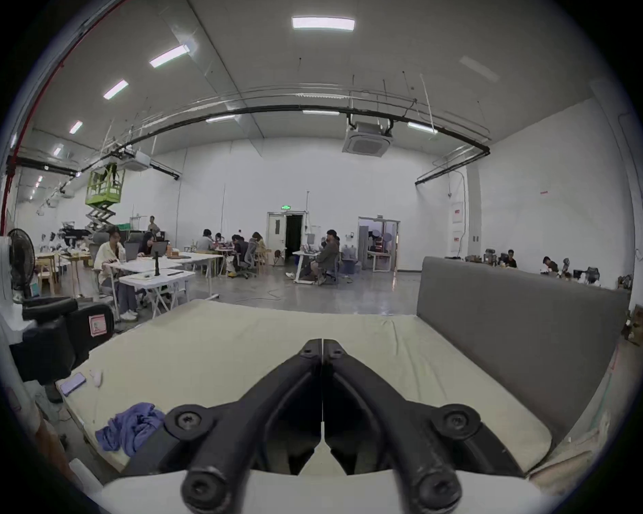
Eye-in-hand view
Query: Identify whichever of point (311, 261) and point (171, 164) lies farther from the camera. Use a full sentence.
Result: In terms of distance to the camera, between point (311, 261) and point (171, 164) the larger belongs to point (171, 164).
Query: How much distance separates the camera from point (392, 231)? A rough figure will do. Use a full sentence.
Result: The depth of point (392, 231) is 7.3 m.
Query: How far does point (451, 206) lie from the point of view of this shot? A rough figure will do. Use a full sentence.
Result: Point (451, 206) lies at roughly 6.9 m from the camera.
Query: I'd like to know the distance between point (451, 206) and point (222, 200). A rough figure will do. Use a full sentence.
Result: The straight-line distance between point (451, 206) and point (222, 200) is 9.6 m.
